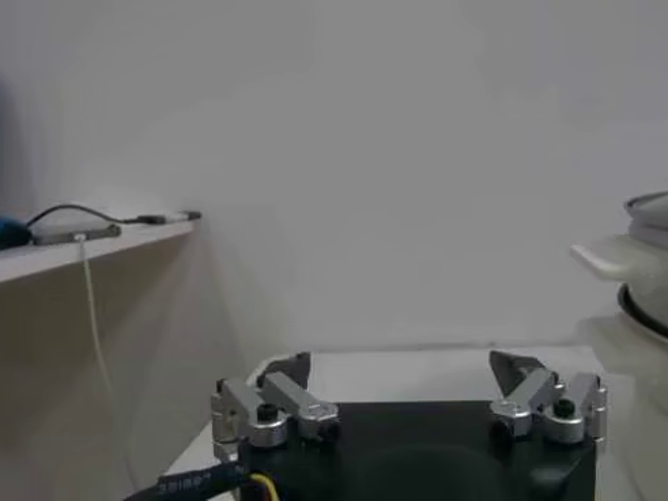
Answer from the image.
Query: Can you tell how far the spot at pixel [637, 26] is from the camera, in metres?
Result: roughly 0.512 m
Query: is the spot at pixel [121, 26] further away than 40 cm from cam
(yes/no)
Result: yes
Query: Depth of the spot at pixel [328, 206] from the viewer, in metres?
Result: roughly 0.645 m
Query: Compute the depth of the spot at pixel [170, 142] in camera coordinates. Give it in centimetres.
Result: roughly 68.4 cm
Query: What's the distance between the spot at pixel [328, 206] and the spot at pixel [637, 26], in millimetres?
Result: roughly 448 mm
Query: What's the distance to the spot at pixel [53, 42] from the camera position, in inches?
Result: roughly 27.6 in
